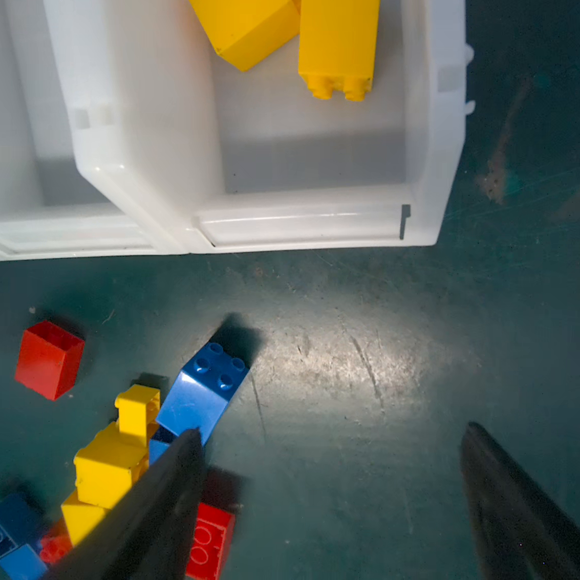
Which is farther from the gripper's fingertips, the small red lego at column 50, row 355 or the yellow lego at column 340, row 0?
=> small red lego
Which is the farther of the yellow brick at column 111, row 461 and the blue brick at column 214, row 373 from the gripper's fingertips?
=> yellow brick
